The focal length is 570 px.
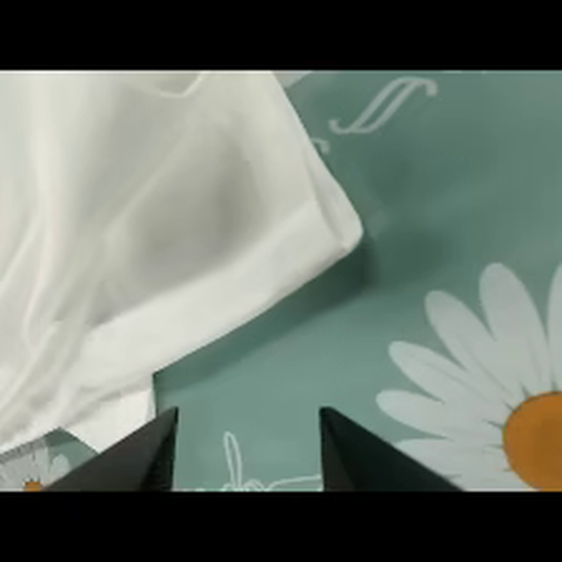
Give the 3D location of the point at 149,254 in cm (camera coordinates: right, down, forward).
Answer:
(-4.1, -2.5, 24.8)

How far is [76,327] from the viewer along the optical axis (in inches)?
11.58

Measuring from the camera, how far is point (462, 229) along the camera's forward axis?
0.177 m

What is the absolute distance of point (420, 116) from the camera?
0.171 meters

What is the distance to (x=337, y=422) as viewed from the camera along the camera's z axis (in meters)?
0.180

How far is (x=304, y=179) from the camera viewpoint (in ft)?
0.645

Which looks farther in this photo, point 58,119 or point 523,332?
point 58,119

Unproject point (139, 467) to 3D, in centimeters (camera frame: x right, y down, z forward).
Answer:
(-2.6, 3.9, 14.5)

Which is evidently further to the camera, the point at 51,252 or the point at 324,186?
the point at 51,252

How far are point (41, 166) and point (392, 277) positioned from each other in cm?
16.7

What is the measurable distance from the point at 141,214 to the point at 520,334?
0.497 ft

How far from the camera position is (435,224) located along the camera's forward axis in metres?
0.181

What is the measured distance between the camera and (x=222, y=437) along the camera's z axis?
270mm

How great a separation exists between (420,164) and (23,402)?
27.1 cm

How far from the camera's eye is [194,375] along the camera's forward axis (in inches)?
10.38

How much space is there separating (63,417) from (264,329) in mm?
159

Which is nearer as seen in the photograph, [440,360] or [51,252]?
[440,360]

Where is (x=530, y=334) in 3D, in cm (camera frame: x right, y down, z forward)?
(8.8, 0.7, 17.8)

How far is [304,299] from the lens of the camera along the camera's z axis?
0.217 meters

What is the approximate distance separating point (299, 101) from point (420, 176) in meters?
0.046
